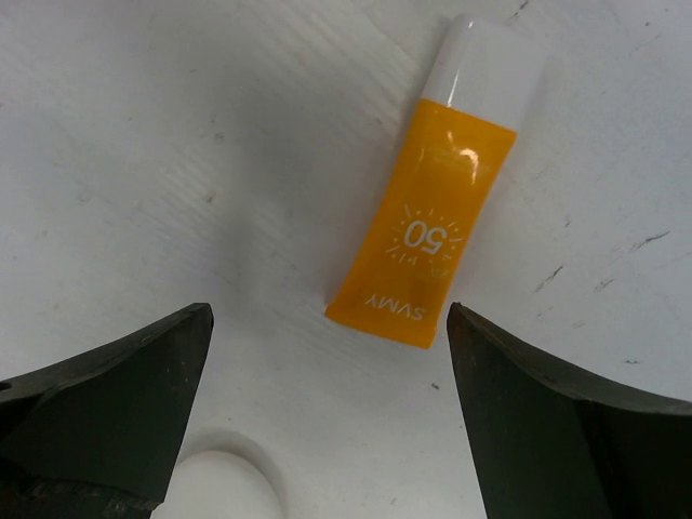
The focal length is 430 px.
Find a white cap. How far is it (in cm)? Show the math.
Pixel: (487, 72)
Edge pixels: (439, 52), (534, 90)
Size in pixels = sqrt((534 - 439)**2 + (90 - 52)**2) = 102 px
True size ~ 3.7 cm
Depth = focal length * true size / size in pixels = 430 * 3.7 / 102 = 15.6 cm
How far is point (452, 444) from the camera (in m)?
0.207
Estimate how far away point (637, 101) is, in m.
0.152
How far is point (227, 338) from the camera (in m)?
0.180
